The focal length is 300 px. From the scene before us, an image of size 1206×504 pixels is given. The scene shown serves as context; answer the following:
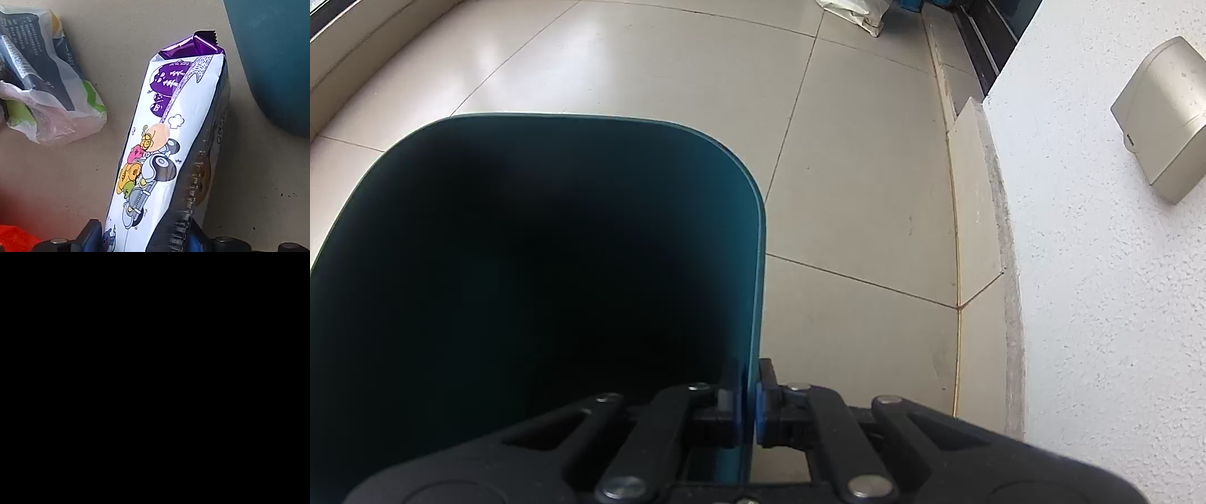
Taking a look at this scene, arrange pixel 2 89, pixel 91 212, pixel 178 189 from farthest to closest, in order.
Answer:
pixel 91 212, pixel 2 89, pixel 178 189

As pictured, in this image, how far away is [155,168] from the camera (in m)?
0.121

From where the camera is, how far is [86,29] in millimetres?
212

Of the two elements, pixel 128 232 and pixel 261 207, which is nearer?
pixel 128 232

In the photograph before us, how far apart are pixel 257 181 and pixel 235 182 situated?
17 millimetres

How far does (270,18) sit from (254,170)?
10.3cm

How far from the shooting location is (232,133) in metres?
0.202

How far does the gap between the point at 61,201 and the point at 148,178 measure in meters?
0.086

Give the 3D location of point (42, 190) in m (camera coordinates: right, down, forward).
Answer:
(-0.072, 0.040, 0.181)

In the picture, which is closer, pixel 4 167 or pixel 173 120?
pixel 173 120

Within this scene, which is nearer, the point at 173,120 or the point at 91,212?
the point at 173,120

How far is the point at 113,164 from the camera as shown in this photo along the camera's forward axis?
189 mm

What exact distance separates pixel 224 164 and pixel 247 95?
53 millimetres

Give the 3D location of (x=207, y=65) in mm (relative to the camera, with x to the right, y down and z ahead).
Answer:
(23, -27, 131)

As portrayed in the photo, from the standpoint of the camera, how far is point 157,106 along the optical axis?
13.2 cm

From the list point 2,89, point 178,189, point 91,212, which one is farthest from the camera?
point 91,212

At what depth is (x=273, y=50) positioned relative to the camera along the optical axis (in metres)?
0.151

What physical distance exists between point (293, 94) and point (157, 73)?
7.9 centimetres

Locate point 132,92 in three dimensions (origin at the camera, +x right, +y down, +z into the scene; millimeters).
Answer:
(-15, -23, 202)

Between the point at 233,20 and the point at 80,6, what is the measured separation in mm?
115

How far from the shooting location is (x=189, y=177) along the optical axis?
0.119 meters

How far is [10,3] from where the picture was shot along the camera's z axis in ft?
0.704

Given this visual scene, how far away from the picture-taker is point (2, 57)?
15.2 cm
